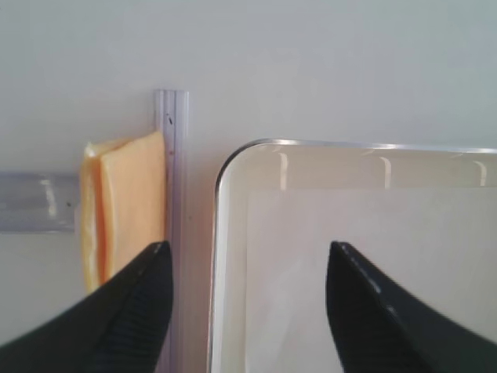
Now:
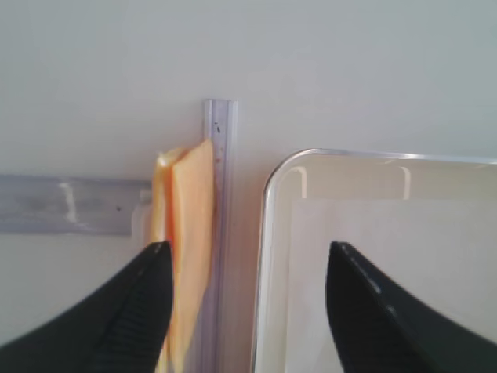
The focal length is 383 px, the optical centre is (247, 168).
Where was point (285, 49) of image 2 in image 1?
[237, 39]
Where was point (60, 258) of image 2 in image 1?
[6, 255]
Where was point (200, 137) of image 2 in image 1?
[151, 129]
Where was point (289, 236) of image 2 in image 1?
[245, 228]
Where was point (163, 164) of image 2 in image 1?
[92, 154]
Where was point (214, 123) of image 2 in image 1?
[166, 114]
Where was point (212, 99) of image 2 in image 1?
[163, 90]
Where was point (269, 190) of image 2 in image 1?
[222, 181]
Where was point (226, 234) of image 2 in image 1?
[180, 228]
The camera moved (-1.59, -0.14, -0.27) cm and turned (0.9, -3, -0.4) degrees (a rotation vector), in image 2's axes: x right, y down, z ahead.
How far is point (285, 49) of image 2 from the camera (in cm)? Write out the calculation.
In image 1: (237, 39)
Lens distortion: small
With the camera's turn undone = (237, 39) rotated by (-0.9, 3, 0.4) degrees = (258, 46)
Shift in x = 258 - 285 = -27 px
Pixels from centre = 258 - 247 = 11 px
Depth = (focal length · move right - pixels from centre · move ahead) / shift = (383 · (-1.59) - 11 · (-0.27)) / (-27) = (-608.97 - (-2.97)) / (-27) = -606 / (-27) = 22.4 cm
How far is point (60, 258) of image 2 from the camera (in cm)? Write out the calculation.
In image 1: (6, 255)
Lens distortion: small
With the camera's turn undone = (6, 255) rotated by (-0.9, 3, 0.4) degrees = (32, 257)
Shift in x = 32 - 60 = -28 px
Pixels from centre = 32 - 247 = -215 px
Depth = (focal length · move right - pixels from centre · move ahead) / shift = (383 · (-1.59) - (-215) · (-0.27)) / (-28) = (-608.97 - 58.05) / (-28) = -667.02 / (-28) = 23.8 cm
